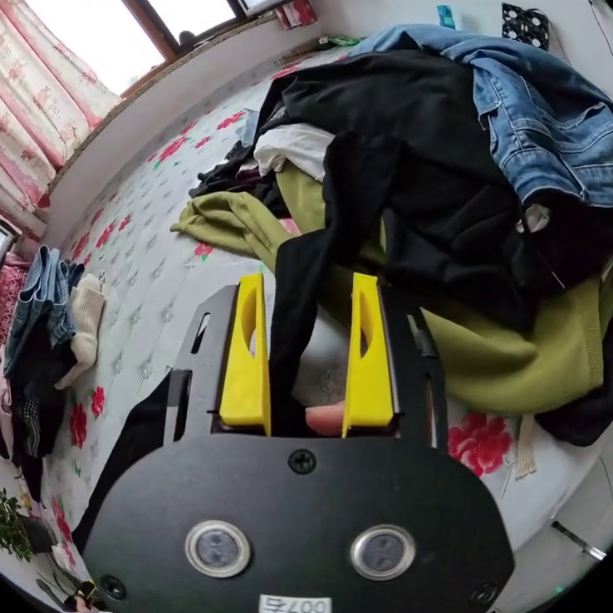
**Is the separation between the point at (x=332, y=120) and the camera under 20 inches?
1: No
2: Yes**
2

**Is the separation between the point at (x=298, y=115) and the camera under 5 inches?
1: Yes
2: No**
2

**Is the separation between the point at (x=98, y=205) and the camera under 20 inches?
1: Yes
2: No**
2

**Is the separation between the point at (x=306, y=95) and the camera under 22 inches?
1: Yes
2: No**
1

**Is the separation between the point at (x=420, y=237) and the camera under 6 inches?
1: Yes
2: No**
2

**Is the separation between the point at (x=149, y=230) and the camera under 50 inches?
1: Yes
2: No**
1

**Estimate depth: the point at (x=461, y=409).
1: 8 inches
2: 6 inches**
1

